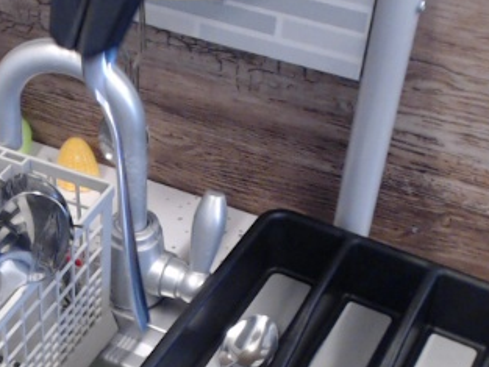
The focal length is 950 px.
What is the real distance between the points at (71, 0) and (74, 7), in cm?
0.7
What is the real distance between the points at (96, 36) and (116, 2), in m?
0.016
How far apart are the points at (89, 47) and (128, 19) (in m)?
0.026
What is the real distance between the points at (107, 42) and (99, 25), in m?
0.007
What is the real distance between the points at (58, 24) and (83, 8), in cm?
2.1
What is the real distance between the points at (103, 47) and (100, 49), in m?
0.002
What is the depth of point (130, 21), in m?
0.394
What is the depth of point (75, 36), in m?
0.400
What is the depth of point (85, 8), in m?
0.397
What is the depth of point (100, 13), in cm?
37.3
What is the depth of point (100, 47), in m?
0.379
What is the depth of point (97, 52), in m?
0.381
